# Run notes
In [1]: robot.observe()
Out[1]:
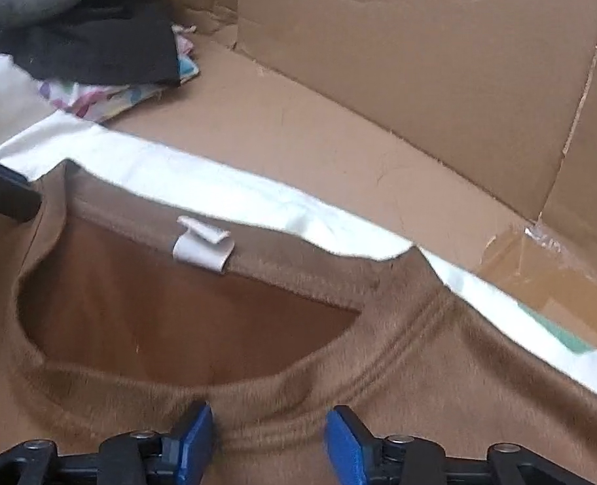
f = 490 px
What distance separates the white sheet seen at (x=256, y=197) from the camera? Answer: about 0.234 metres
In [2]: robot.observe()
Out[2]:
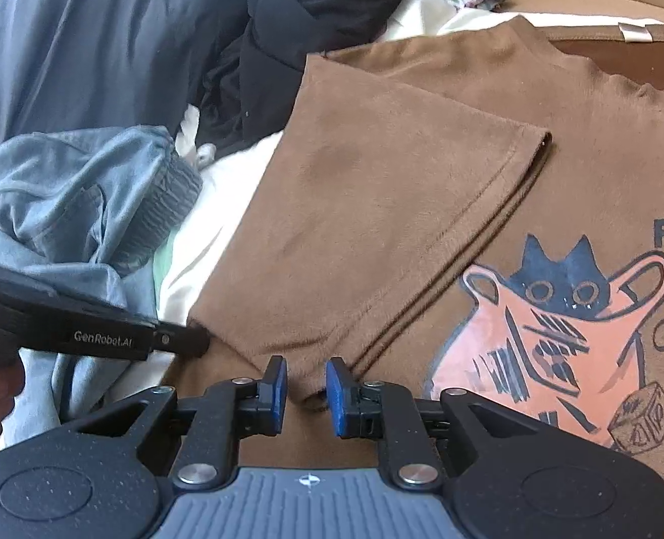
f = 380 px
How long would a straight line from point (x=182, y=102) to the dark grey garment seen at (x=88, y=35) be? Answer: about 0.186 metres
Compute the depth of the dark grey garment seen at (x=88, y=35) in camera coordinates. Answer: about 0.348 metres
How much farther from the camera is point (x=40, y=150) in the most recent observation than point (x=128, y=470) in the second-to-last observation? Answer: 0.241 metres
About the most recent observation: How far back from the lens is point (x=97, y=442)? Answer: about 0.056 metres
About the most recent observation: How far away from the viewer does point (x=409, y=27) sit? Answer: about 0.275 metres
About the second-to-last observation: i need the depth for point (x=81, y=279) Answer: about 0.186 metres
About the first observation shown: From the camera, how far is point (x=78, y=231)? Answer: about 0.206 metres
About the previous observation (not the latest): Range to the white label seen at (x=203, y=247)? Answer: about 0.200 metres
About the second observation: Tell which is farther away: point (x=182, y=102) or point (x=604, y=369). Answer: point (x=182, y=102)
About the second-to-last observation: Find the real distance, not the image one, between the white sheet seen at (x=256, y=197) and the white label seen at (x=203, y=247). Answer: about 0.046 metres
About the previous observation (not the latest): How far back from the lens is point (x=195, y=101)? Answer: about 0.369 metres
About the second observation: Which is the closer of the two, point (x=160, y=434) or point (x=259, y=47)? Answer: point (x=160, y=434)
